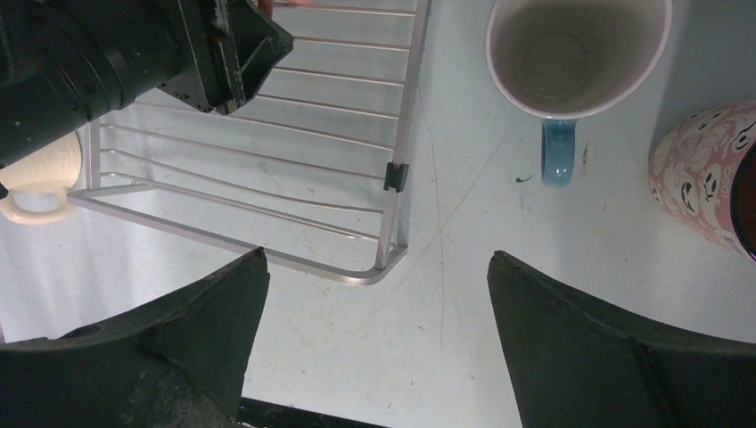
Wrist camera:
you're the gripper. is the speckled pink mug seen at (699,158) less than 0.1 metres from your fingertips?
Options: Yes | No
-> No
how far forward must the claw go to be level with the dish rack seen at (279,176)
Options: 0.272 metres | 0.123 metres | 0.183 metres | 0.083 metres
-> 0.183 metres
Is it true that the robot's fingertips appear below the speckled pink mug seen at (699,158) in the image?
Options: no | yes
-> yes
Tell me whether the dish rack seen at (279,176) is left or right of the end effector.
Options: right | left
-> left
